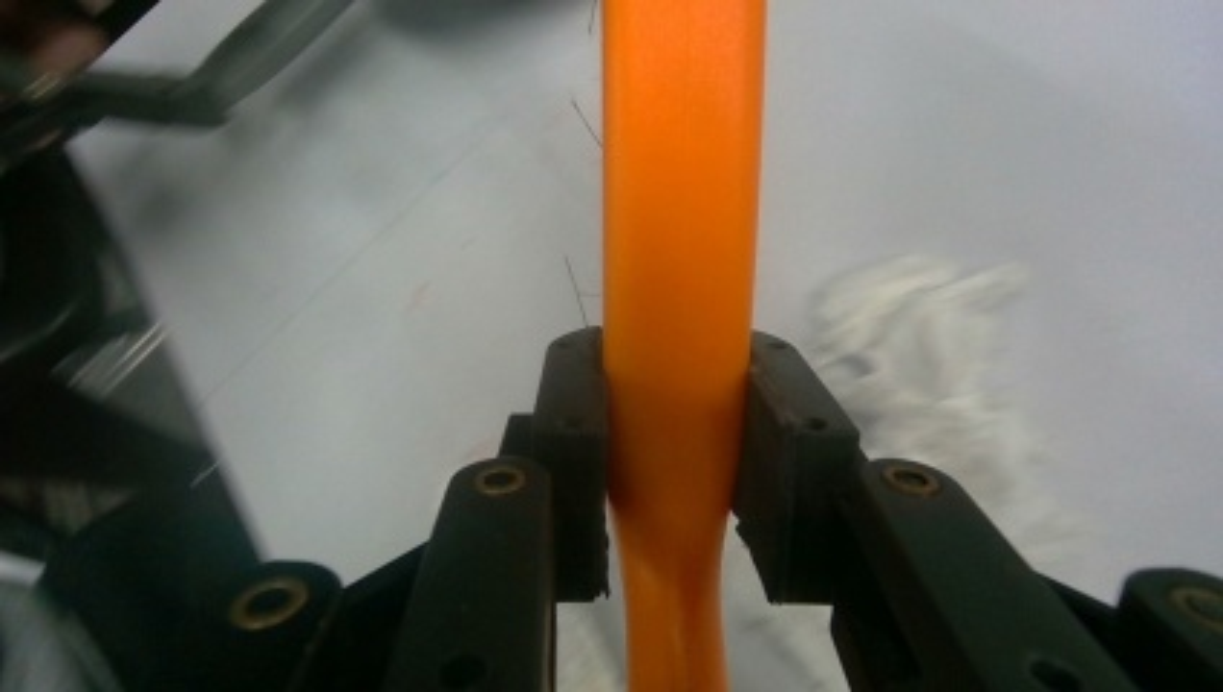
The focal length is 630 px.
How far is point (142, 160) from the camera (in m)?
0.338
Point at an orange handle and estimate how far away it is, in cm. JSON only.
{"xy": [682, 44], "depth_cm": 8.0}
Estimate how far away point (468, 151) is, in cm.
27.7
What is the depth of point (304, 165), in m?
0.304
